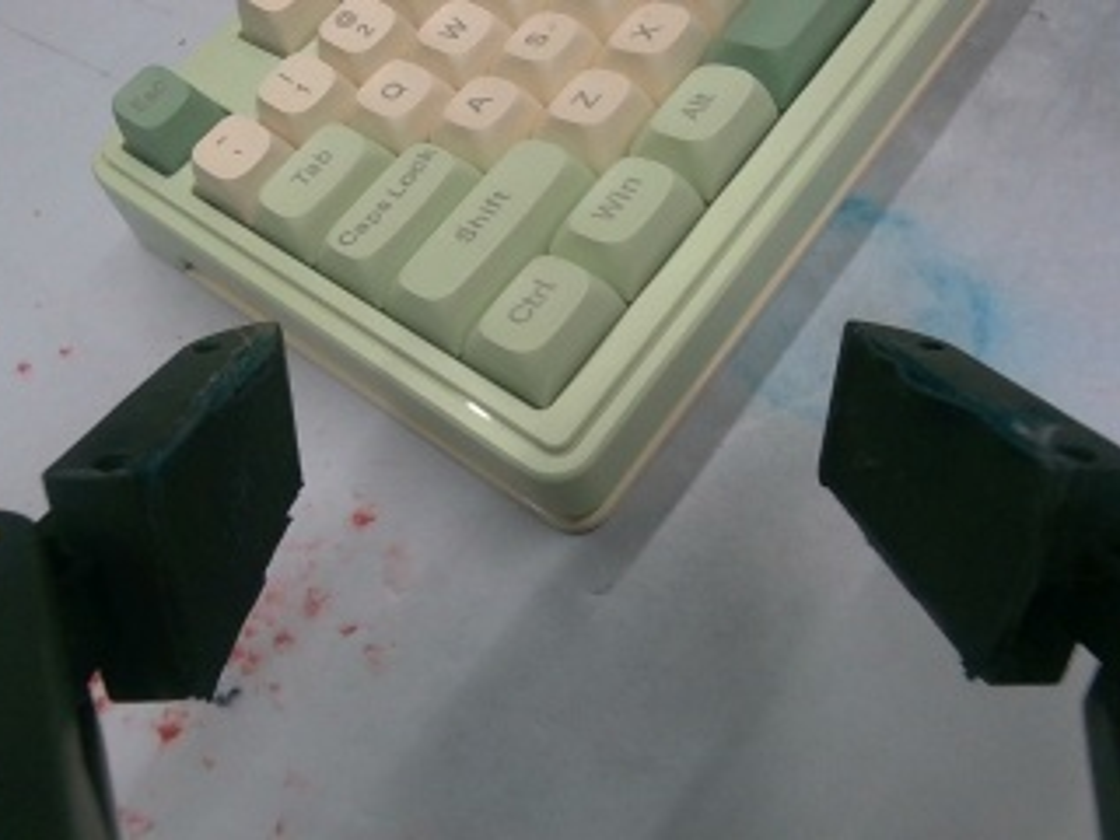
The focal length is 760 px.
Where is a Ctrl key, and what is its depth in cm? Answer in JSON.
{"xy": [544, 323], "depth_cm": 11.8}
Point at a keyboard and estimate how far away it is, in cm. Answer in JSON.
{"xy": [509, 187], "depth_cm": 13.2}
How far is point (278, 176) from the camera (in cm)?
14.6
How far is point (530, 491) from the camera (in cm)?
12.5
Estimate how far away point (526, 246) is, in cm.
12.9
